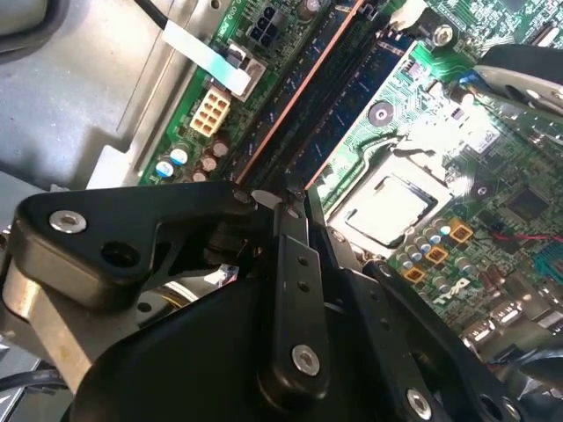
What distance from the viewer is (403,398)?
0.205 ft

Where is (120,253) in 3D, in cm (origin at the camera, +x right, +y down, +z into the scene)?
(-3.3, 0.9, 7.2)

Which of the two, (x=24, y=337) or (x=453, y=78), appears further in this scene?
(x=453, y=78)

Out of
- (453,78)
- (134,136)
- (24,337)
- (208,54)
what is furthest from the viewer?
(134,136)

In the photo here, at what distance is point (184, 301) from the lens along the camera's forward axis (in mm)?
217

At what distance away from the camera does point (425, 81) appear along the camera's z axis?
0.155m

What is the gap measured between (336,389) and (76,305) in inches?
2.07

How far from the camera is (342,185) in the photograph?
180 mm

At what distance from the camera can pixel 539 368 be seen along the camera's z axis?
177 mm

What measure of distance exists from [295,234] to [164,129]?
0.090 metres

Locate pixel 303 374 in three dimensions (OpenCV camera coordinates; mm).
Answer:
(4, 29, 60)

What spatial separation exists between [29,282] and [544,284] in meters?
0.257

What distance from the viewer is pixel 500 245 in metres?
0.209

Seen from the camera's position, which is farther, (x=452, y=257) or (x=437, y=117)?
(x=452, y=257)

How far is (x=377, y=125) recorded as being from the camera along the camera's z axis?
0.538ft

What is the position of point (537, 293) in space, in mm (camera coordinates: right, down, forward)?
(158, 51, 211)

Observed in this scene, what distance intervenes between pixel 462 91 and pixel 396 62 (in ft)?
0.161

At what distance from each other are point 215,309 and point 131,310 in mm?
17

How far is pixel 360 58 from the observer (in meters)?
0.140

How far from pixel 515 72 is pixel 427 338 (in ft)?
0.287

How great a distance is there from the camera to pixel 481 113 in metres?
0.164

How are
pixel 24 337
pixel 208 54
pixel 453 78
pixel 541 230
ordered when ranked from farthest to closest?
1. pixel 541 230
2. pixel 453 78
3. pixel 208 54
4. pixel 24 337

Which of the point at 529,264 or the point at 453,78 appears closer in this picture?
the point at 453,78
